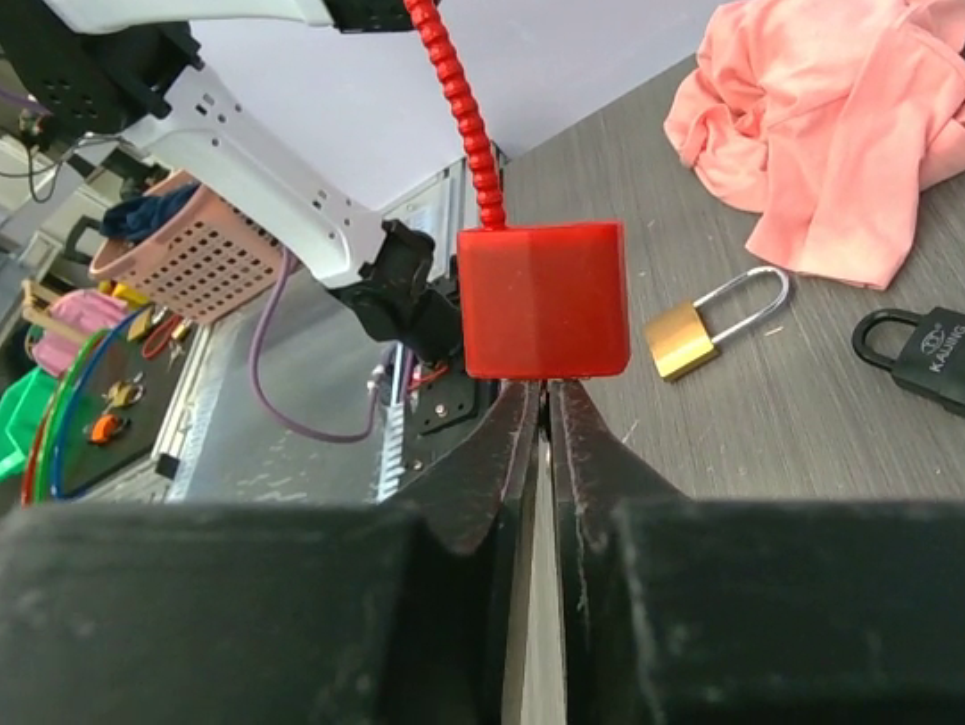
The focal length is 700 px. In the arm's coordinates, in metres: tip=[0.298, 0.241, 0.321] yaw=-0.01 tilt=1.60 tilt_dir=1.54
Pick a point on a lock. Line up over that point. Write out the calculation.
Lock: pixel (958, 358)
Where the gripper would land: (543, 388)
Offset right in the image ≈ 0.100 m
Offset up in the image ≈ 0.150 m
Image right, in the arm's axes = (cos(yaw), sin(yaw)) = (cos(-0.01), sin(-0.01)) = (1.000, -0.010)
Image up, in the arm's axes = (-sin(yaw), cos(yaw)) = (0.010, 1.000)
Move = offset right × image right + offset up × image up = 0.100 × (1.000, -0.010) + 0.150 × (0.010, 1.000) = (0.102, 0.149) m
New position = tip + move = (0.298, 0.241) + (0.102, 0.149) = (0.400, 0.390) m
Distance to move = √(0.102² + 0.149²) = 0.181 m
Lined up before the move (within 0.02 m)? 0.181 ≥ 0.02, so no
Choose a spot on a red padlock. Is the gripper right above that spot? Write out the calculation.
Red padlock: pixel (541, 288)
Where the gripper would land: (543, 388)
Offset right in the image ≈ 0.011 m
Offset up in the image ≈ 0.008 m
Image right, in the arm's axes = (cos(yaw), sin(yaw)) = (cos(-0.01), sin(-0.01)) = (1.000, -0.010)
Image up, in the arm's axes = (-sin(yaw), cos(yaw)) = (0.010, 1.000)
Move = offset right × image right + offset up × image up = 0.011 × (1.000, -0.010) + 0.008 × (0.010, 1.000) = (0.011, 0.008) m
New position = tip + move = (0.298, 0.241) + (0.011, 0.008) = (0.309, 0.249) m
Distance to move = √(0.011² + 0.008²) = 0.014 m
Lined up (within 0.02 m)? 0.014 < 0.02, so yes
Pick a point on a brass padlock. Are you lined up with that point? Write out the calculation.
Brass padlock: pixel (680, 341)
Where the gripper would land: (543, 388)
Offset right in the image ≈ -0.064 m, after correcting for the viewing angle (in raw pixels, the point is right of the landing spot)
Offset up in the image ≈ 0.241 m
Image right, in the arm's axes = (cos(yaw), sin(yaw)) = (cos(-0.01), sin(-0.01)) = (1.000, -0.010)
Image up, in the arm's axes = (-sin(yaw), cos(yaw)) = (0.010, 1.000)
Move = offset right × image right + offset up × image up = -0.064 × (1.000, -0.010) + 0.241 × (0.010, 1.000) = (-0.062, 0.242) m
New position = tip + move = (0.298, 0.241) + (-0.062, 0.242) = (0.236, 0.483) m
Distance to move = √((-0.062)² + 0.242²) = 0.250 m
Lined up (within 0.02 m)? 0.250 ≥ 0.02, so no
